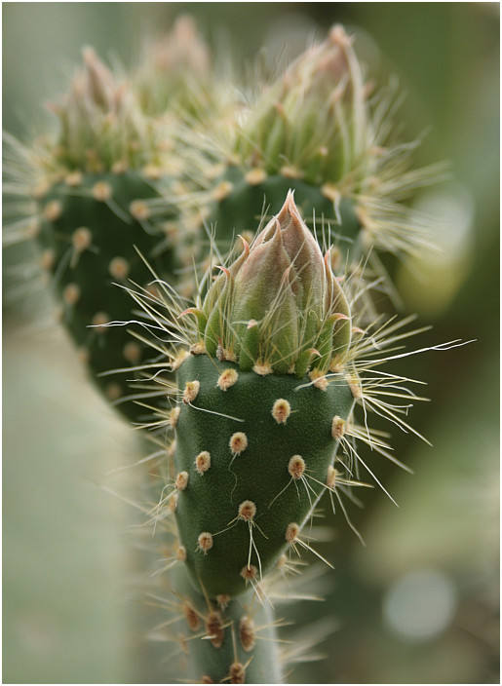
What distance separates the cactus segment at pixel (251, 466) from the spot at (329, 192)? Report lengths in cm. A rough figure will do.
7 centimetres.
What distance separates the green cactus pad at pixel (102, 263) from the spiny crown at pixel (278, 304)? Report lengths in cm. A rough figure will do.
8 centimetres.
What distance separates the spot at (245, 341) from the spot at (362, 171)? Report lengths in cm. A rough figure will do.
7 centimetres.
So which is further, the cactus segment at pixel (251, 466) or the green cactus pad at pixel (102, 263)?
The green cactus pad.
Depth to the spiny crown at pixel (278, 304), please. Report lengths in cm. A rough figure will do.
18 centimetres.
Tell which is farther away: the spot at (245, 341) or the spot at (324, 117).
The spot at (324, 117).
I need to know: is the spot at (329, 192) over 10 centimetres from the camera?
Yes.
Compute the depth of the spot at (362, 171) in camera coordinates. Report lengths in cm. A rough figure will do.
24 centimetres.
